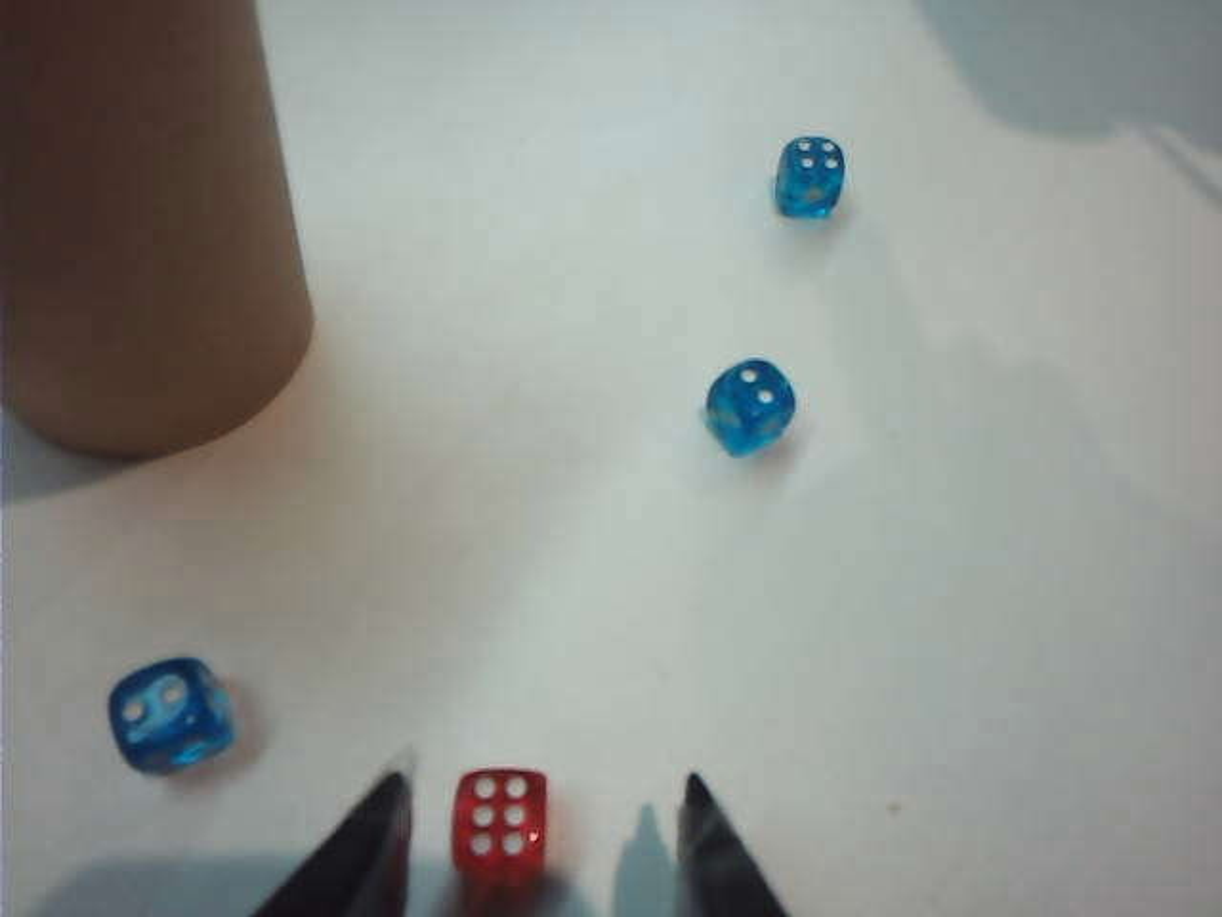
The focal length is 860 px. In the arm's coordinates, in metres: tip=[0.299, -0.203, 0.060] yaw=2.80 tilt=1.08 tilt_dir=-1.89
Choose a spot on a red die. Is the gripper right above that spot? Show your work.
Red die: pixel (501, 824)
Where the gripper would land: (555, 838)
Error right in the picture ≈ -0.007 m
Error up in the picture ≈ 0.001 m
Picture right, in the arm's axes = (cos(yaw), sin(yaw)) = (cos(2.80), sin(2.80)) = (-0.942, 0.335)
Picture up, in the arm's axes = (-sin(yaw), cos(yaw)) = (-0.335, -0.942)
Move = error right · picture right + error up · picture up = -0.007 · (-0.942, 0.335) + 0.001 · (-0.335, -0.942) = (0.006, -0.003) m
Target = tip + move = (0.299, -0.203) + (0.006, -0.003) = (0.305, -0.206) m
Length of the move = √(0.006² + (-0.003)²) = 0.007 m
Lined up (within 0.02 m)? 0.007 < 0.02, so yes
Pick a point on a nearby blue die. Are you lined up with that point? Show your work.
Nearby blue die: pixel (174, 713)
Where the gripper would land: (555, 838)
Error right in the picture ≈ -0.049 m
Error up in the picture ≈ 0.013 m
Picture right, in the arm's axes = (cos(yaw), sin(yaw)) = (cos(2.80), sin(2.80)) = (-0.942, 0.335)
Picture up, in the arm's axes = (-sin(yaw), cos(yaw)) = (-0.335, -0.942)
Move = error right · picture right + error up · picture up = -0.049 · (-0.942, 0.335) + 0.013 · (-0.335, -0.942) = (0.042, -0.029) m
Target = tip + move = (0.299, -0.203) + (0.042, -0.029) = (0.341, -0.232) m
Length of the move = √(0.042² + (-0.029)²) = 0.051 m
Lined up (within 0.02 m)? 0.051 ≥ 0.02, so no
